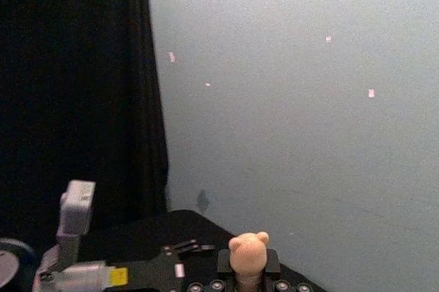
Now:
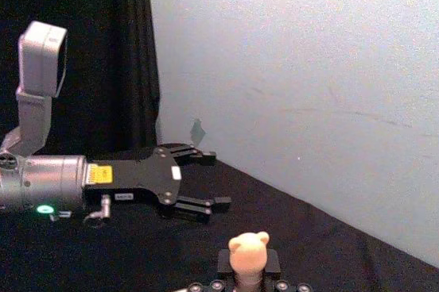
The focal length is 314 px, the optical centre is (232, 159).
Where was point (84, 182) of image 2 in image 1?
[104, 285]
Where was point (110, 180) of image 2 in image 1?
[125, 282]
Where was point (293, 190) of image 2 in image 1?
[288, 262]
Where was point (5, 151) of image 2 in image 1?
[45, 269]
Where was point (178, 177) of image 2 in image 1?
[181, 274]
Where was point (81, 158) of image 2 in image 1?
[102, 263]
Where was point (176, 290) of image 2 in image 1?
out of view
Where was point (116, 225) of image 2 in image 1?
out of view
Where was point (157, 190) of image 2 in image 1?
[163, 289]
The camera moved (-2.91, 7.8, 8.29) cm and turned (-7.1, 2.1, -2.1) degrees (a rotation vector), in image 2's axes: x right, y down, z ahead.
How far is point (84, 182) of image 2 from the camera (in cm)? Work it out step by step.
Same point in image 1: (104, 285)
Lens distortion: small
Without the rotation = (104, 285) rotated by (7.1, -2.1, 2.1) degrees = (92, 239)
Shift in y = 239 - 182 = 57 px
Pixels from centre = 239 - 159 = 80 px
Depth = (focal length × move down - pixels from centre × move ahead) / shift = (314 × 7.8 - 80 × 8.29) / 57 = (2449.2 - 663.2) / 57 = 1786 / 57 = 31.3 cm
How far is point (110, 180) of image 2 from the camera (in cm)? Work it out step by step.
Same point in image 1: (125, 282)
Lens distortion: small
Without the rotation = (125, 282) rotated by (7.1, -2.1, 2.1) degrees = (113, 236)
Shift in y = 236 - 180 = 56 px
Pixels from centre = 236 - 159 = 77 px
Depth = (focal length × move down - pixels from centre × move ahead) / shift = (314 × 7.8 - 77 × 8.29) / 56 = (2449.2 - 638.33) / 56 = 1810.87 / 56 = 32.3 cm
